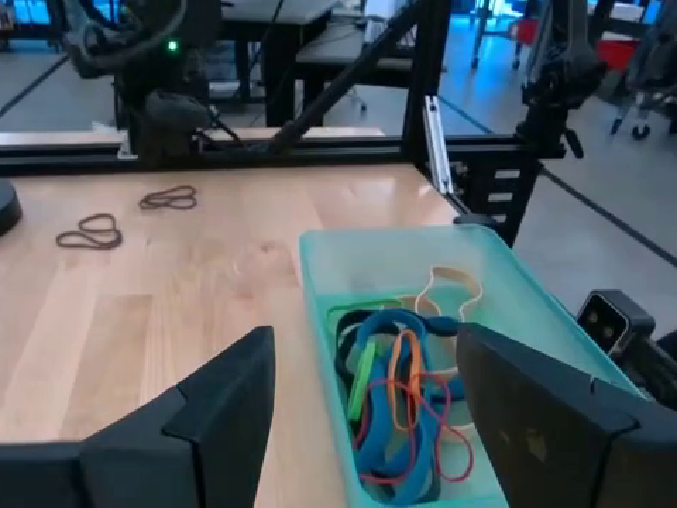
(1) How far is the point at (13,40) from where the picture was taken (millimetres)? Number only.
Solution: 4460
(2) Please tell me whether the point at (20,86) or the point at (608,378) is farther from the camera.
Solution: point at (20,86)
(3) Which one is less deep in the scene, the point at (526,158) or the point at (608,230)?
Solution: point at (526,158)
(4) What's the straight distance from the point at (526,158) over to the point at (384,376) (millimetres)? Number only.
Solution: 572
